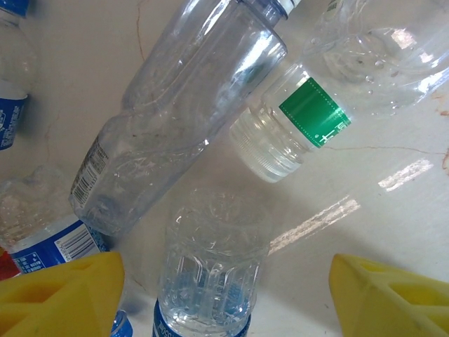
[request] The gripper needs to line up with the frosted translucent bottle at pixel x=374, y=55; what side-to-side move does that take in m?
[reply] right by 0.054
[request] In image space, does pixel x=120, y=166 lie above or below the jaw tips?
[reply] above
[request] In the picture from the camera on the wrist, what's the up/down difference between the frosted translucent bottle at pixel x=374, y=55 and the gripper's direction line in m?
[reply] up by 0.064
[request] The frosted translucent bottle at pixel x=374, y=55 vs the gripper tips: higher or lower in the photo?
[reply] higher
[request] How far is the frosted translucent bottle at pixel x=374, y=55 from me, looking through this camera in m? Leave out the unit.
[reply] 0.101
